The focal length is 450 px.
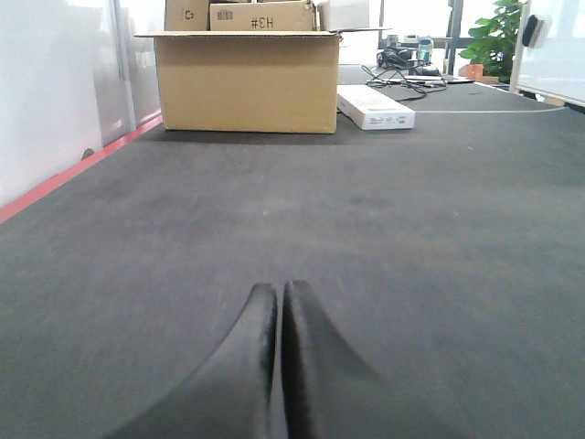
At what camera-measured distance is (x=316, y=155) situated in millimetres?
984

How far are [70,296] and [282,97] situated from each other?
0.80 metres

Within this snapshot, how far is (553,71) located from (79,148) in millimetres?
1577

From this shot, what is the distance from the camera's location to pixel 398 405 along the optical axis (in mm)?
67

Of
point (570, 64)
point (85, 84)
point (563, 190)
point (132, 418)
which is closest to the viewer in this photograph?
point (132, 418)

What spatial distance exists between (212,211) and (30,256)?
0.24 metres

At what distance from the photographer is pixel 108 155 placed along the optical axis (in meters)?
0.98

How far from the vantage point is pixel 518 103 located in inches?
62.72

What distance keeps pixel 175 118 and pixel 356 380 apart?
1190 millimetres

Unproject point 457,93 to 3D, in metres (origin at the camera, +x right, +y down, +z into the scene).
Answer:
(0.705, -0.430, 1.860)

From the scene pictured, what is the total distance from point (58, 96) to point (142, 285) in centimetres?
61.2

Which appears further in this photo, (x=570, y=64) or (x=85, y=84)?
(x=570, y=64)

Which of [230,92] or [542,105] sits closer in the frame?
[230,92]

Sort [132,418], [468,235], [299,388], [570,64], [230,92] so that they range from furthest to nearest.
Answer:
1. [570,64]
2. [230,92]
3. [468,235]
4. [132,418]
5. [299,388]

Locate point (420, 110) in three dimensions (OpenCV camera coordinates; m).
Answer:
(0.448, -0.295, 1.506)

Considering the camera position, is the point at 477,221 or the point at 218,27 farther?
the point at 218,27

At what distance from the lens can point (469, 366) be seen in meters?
0.37

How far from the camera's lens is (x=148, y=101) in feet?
4.66

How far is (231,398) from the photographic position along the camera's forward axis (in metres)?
0.07

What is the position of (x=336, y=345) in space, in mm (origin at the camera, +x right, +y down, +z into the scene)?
(10, 28, 86)

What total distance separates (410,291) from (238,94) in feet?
2.67

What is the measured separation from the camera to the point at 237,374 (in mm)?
75

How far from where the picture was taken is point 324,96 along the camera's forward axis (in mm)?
1137
